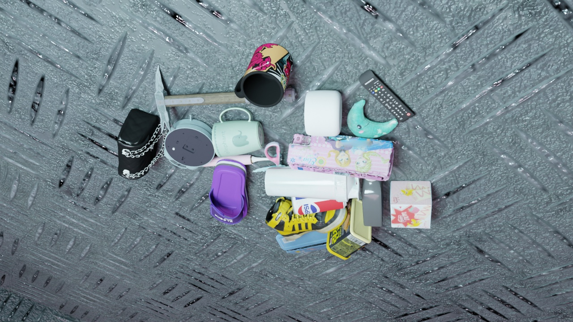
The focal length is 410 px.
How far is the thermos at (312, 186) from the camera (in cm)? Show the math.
Opposite edges: (264, 180), (359, 188)
Actual span across the line of sight ~ 22.7 cm
Span in pixels = sqrt((359 - 264)**2 + (188 - 180)**2) = 95 px
Distance from the camera = focal length * actual span / span in pixels = 410 * 22.7 / 95 = 98.0 cm
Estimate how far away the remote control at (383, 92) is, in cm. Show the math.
Opposite edges: (362, 73), (408, 118)
Actual span across the line of sight ~ 12.9 cm
Span in pixels = sqrt((408 - 362)**2 + (118 - 73)**2) = 64 px
Distance from the camera = focal length * actual span / span in pixels = 410 * 12.9 / 64 = 82.6 cm
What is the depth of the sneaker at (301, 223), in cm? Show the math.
Opposite edges: (269, 210), (342, 223)
Actual span across the line of sight ~ 20.2 cm
Span in pixels = sqrt((342 - 269)**2 + (223 - 210)**2) = 74 px
Distance from the camera = focal length * actual span / span in pixels = 410 * 20.2 / 74 = 111.9 cm
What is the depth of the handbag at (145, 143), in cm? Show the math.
Opposite edges: (136, 108), (136, 179)
Actual span across the line of sight ~ 17.4 cm
Span in pixels = 179 - 108 = 71 px
Distance from the camera = focal length * actual span / span in pixels = 410 * 17.4 / 71 = 100.5 cm
